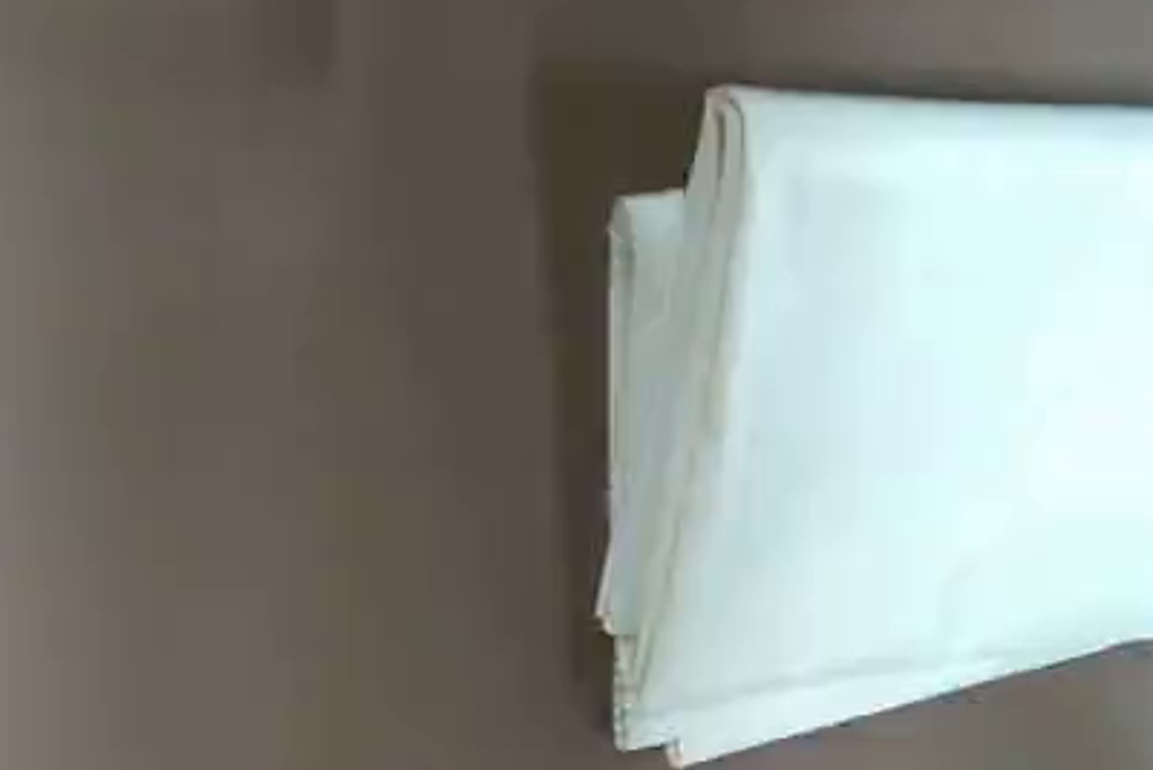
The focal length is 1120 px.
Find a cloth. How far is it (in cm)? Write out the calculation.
Position in the image: (961, 364)
Opposite edges: (959, 687), (988, 105)
Size in pixels = sqrt((988 - 959)**2 + (687 - 105)**2) = 583 px
Actual size ~ 25.0 cm
Distance from the camera = focal length * actual size / size in pixels = 1120 * 25.0 / 583 = 48.0 cm
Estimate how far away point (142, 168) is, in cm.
34.4
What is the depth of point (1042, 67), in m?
0.438
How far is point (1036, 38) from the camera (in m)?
0.433
